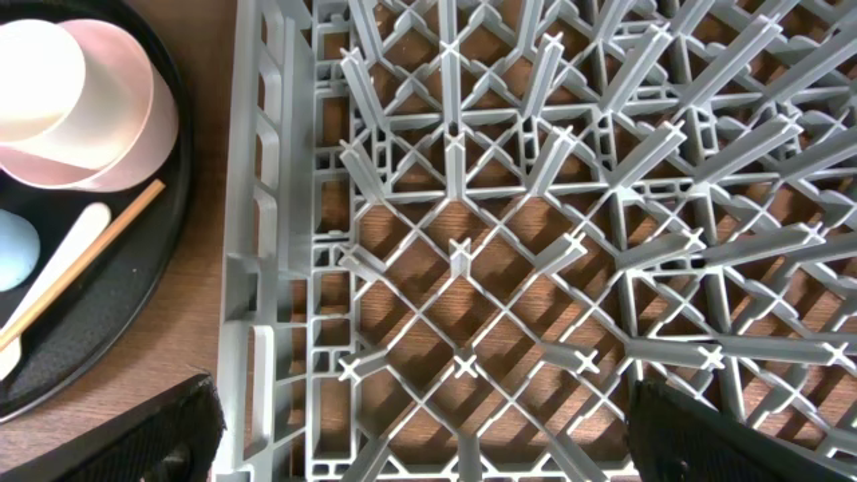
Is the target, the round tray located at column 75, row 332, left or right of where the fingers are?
left
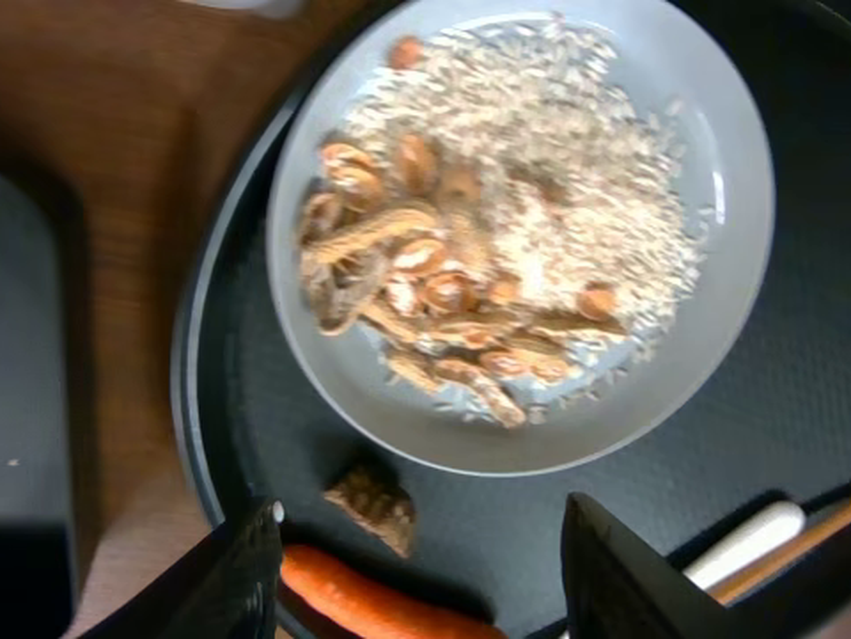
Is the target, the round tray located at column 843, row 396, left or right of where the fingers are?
right
